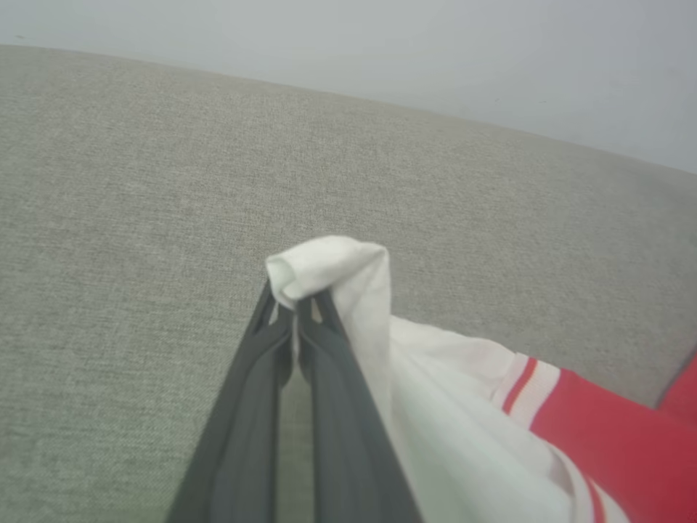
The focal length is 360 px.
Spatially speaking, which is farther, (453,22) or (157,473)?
(453,22)

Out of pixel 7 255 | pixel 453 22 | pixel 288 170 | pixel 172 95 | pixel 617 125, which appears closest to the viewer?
pixel 7 255

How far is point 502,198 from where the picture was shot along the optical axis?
262mm

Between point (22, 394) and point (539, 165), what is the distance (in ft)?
1.205

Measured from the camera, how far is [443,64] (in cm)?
49.7

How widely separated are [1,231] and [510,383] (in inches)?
9.40

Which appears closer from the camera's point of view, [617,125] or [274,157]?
[274,157]

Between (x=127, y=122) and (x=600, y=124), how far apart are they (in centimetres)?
67.5

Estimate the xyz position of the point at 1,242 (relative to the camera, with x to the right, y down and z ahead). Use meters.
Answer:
(-0.156, -0.008, 0.142)

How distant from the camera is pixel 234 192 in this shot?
0.198 meters

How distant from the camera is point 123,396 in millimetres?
119

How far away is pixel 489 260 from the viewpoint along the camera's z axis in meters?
0.213

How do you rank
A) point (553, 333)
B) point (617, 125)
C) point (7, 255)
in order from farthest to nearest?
point (617, 125) > point (553, 333) > point (7, 255)

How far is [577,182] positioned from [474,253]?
0.541ft

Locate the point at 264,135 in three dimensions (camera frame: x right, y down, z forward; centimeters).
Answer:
(-6.0, -9.1, 24.8)

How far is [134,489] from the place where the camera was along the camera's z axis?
105mm

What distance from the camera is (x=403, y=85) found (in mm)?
515

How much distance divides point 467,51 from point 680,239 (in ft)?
1.142

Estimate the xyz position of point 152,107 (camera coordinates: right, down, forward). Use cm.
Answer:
(-14.1, -11.2, 24.0)

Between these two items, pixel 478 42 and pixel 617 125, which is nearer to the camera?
pixel 478 42

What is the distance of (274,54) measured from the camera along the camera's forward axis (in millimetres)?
466

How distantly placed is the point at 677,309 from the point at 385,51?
428mm

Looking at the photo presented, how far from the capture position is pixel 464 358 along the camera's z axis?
6.21 inches
